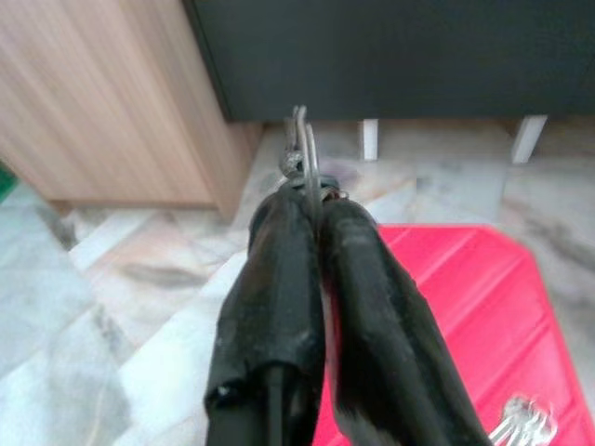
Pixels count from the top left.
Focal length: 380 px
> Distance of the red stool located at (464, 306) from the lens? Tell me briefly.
Around 349 millimeters.
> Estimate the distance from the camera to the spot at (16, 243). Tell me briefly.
Around 1144 millimeters.
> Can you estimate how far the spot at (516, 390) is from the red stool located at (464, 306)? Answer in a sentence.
I get 78 millimeters.
